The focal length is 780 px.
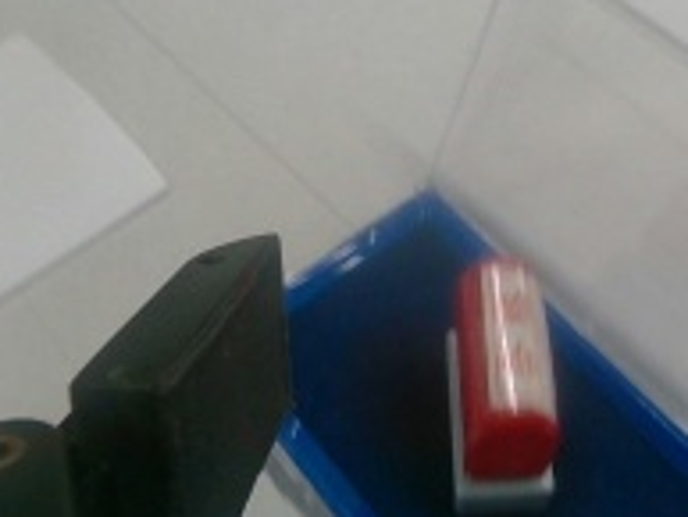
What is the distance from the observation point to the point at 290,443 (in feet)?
0.683

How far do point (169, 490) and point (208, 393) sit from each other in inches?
0.40

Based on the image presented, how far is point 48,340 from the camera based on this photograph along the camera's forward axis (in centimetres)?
25.0

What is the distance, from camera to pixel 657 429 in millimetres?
196

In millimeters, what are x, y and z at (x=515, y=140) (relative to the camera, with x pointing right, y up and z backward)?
(62, 42, -273)

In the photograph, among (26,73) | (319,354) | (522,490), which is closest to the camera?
(522,490)

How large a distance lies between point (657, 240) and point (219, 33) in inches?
7.37

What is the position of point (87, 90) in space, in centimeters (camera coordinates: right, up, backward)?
(-9.3, 6.3, -30.5)

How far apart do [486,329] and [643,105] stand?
15.0cm

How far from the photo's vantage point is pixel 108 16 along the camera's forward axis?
1.075ft

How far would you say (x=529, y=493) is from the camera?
18.2 centimetres

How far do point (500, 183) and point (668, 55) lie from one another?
94 mm

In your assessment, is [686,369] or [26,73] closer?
[686,369]

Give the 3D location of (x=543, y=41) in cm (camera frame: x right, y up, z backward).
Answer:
(8.0, 8.7, -29.9)

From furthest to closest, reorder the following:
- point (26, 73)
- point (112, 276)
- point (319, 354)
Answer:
1. point (26, 73)
2. point (112, 276)
3. point (319, 354)

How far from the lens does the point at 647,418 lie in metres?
0.197

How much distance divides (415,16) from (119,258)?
0.488ft

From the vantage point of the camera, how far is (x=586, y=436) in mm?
199

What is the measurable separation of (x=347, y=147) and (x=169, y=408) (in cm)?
21.4

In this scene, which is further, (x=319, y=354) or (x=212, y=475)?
(x=319, y=354)

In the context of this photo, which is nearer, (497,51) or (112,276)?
(112,276)

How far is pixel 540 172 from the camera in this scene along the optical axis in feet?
0.868

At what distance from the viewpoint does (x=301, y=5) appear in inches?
12.67
